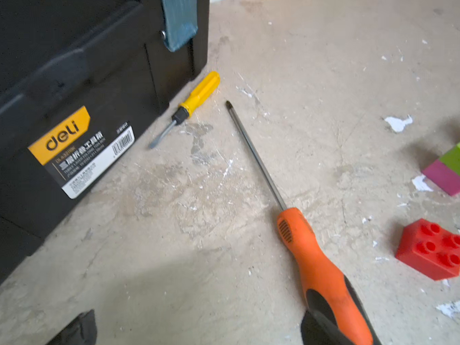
Suppose a sound pulse were emitted from the camera. Which would it hit later, the orange-handled screwdriver at 322,278 or the small yellow screwdriver at 197,97?
the small yellow screwdriver
Quick one: tapping the orange-handled screwdriver at 322,278 to move it farther from the small yellow screwdriver at 197,97. right or left side, as seen in the image?
left
Compared with panning left, does panning the camera right carry less or more chance of the red cube at 430,248 blocking the middle of the view?
more
Sweeping the red cube at 430,248 away from the orange-handled screwdriver at 322,278 means moving it which way in the image, left or right?
right
